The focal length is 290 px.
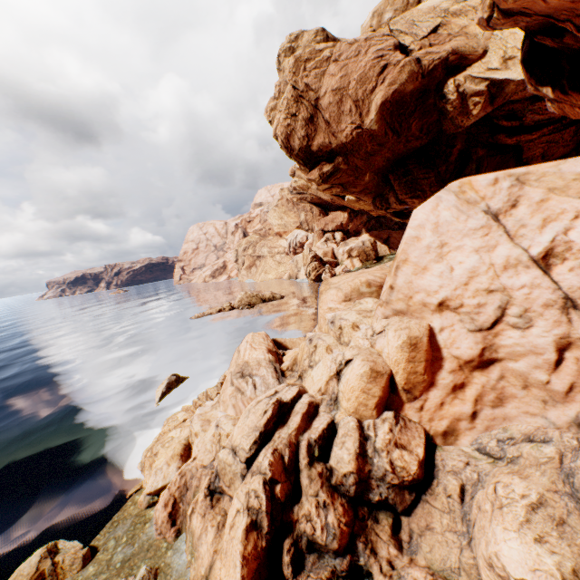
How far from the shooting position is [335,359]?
10.3m

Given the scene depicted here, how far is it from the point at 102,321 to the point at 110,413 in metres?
50.0

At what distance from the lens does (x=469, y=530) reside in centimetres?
668

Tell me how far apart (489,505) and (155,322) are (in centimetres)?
5425

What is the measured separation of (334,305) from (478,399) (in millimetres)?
6079

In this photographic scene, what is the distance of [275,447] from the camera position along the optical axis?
25.8 feet

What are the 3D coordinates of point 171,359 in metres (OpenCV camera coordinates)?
(-12.48, 7.32, 30.61)

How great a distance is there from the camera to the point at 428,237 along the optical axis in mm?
8906

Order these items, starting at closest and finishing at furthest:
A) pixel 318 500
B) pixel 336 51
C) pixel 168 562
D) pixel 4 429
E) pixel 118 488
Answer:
pixel 318 500, pixel 168 562, pixel 118 488, pixel 4 429, pixel 336 51

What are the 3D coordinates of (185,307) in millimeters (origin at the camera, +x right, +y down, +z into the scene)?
(-22762, 3843, 63062)

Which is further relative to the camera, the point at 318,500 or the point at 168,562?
the point at 168,562

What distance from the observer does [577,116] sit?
11.6 meters

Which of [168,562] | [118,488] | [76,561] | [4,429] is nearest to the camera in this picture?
[168,562]

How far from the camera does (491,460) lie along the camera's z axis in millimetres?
7637

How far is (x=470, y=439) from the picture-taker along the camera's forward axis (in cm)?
845

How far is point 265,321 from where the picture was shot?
40.2 metres

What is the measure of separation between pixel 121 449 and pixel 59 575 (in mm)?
7052

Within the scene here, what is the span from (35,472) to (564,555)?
72.1ft

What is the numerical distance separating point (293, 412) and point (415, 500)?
4043 mm

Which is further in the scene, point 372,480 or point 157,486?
point 157,486

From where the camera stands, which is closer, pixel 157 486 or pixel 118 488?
pixel 157 486

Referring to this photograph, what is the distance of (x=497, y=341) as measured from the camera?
834cm

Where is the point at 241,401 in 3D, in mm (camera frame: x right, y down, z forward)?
(-1812, 4182, 10836)
